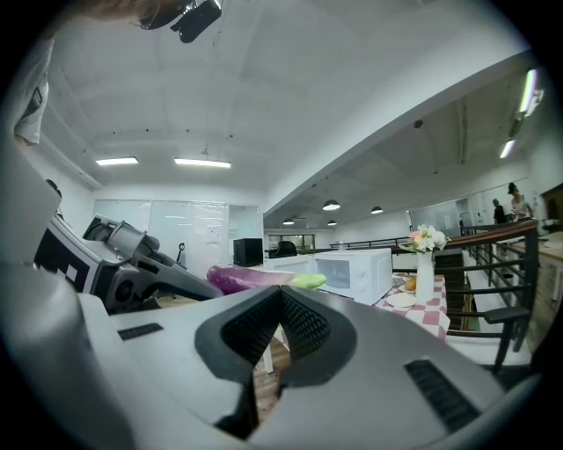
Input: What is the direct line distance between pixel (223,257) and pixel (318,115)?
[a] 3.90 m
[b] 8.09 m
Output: a
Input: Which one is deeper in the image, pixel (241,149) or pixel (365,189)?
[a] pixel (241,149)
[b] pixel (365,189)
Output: b
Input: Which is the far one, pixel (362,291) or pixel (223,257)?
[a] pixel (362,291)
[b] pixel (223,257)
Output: b
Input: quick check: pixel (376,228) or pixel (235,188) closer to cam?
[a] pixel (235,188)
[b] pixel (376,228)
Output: a
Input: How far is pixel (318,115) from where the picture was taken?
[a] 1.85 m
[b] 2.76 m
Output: a
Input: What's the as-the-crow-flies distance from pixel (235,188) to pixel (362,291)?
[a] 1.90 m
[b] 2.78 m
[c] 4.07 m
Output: c
